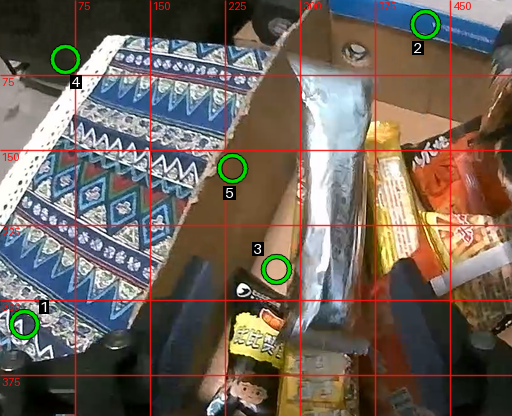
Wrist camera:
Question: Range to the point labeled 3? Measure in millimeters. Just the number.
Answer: 279

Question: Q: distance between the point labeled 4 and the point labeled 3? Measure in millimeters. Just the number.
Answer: 632

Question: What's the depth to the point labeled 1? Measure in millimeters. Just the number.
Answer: 275

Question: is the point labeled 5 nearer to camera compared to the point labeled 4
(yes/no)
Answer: Yes

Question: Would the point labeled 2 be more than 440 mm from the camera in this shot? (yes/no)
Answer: No

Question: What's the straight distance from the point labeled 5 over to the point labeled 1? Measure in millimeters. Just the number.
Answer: 232

